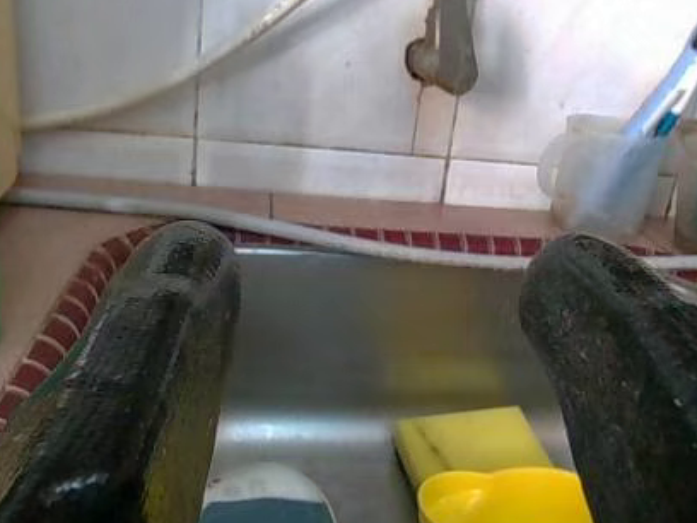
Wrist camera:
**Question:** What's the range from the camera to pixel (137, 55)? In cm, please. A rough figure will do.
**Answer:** Roughly 46 centimeters

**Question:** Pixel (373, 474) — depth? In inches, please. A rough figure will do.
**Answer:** Roughly 18 inches

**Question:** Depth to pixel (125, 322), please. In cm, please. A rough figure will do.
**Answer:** Roughly 7 centimeters

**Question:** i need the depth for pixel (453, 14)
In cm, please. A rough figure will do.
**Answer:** Roughly 41 centimeters

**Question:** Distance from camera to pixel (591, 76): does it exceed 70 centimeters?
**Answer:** No

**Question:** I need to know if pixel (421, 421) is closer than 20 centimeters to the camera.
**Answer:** No

